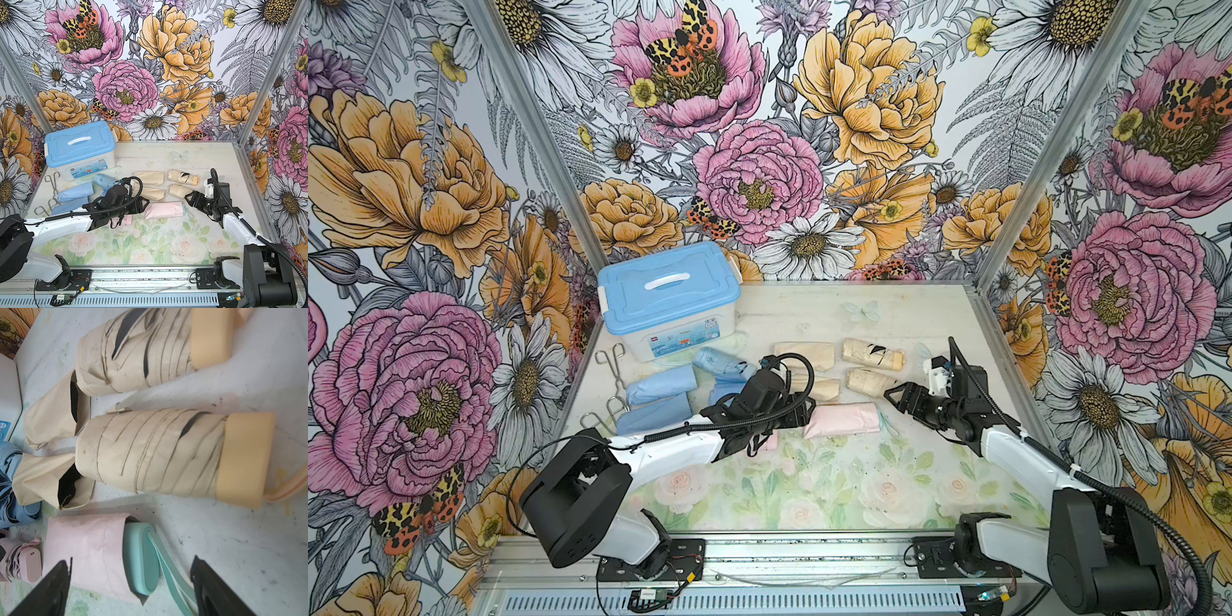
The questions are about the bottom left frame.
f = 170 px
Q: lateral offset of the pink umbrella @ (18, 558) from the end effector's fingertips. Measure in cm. Left by 20.1 cm
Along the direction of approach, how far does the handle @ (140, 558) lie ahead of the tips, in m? 0.035 m
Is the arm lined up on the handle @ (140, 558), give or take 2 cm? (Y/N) N
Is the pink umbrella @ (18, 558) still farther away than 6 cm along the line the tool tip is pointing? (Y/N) Y
